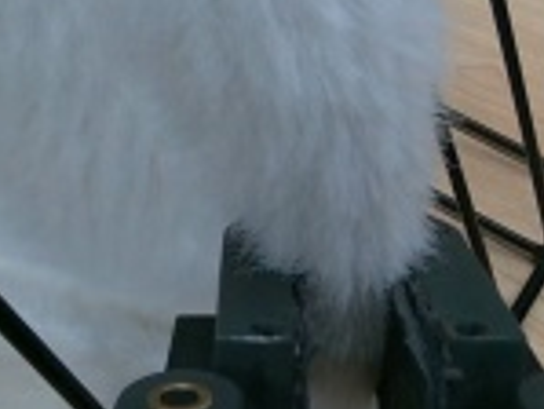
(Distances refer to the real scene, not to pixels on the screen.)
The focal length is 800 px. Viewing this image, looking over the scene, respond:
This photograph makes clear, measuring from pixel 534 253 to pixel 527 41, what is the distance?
0.284 ft

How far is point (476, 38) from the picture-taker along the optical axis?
0.922 ft

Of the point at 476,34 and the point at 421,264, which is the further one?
the point at 476,34

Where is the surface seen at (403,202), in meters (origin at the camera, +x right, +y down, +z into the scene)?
(0.015, 0.000, 0.089)

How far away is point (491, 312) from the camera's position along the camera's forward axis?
80mm

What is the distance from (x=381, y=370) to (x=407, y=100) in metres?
0.032

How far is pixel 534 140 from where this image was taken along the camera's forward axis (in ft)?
0.744

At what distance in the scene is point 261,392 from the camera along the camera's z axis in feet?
0.246

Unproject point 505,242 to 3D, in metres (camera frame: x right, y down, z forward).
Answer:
(0.070, 0.012, 0.237)

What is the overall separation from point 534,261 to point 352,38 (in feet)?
0.554

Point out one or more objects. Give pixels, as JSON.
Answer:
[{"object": "fur", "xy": [100, 5]}]

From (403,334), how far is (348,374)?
0.045 ft

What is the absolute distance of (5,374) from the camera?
20.7 cm

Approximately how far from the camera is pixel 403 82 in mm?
84

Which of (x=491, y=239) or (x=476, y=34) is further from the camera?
(x=476, y=34)

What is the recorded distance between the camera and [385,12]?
0.082 m

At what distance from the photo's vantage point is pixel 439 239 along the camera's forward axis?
9.7 cm
